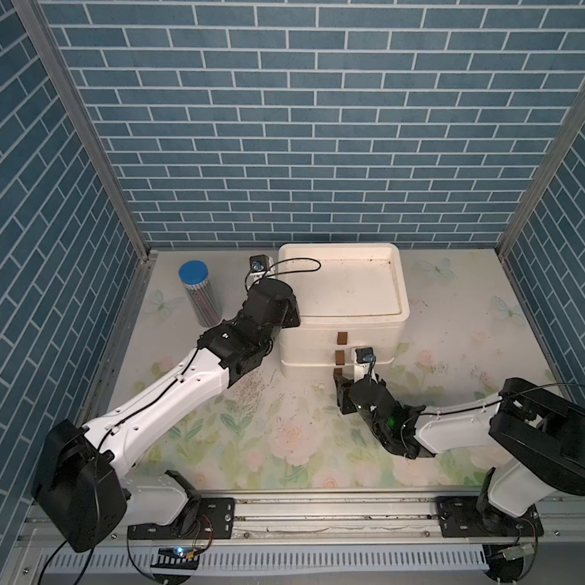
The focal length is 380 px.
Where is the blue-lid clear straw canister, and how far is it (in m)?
(194, 273), 0.903 m
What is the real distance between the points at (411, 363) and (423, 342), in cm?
7.8
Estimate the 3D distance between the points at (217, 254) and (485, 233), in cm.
88.1
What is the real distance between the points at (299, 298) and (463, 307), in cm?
54.8
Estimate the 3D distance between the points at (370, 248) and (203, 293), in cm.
42.2
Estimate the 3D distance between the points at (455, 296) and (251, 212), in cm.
66.8
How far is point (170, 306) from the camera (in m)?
1.096
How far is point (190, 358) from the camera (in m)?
0.528
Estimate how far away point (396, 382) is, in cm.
94.1
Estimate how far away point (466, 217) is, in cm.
118.0
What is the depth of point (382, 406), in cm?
66.8
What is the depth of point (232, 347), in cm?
55.1
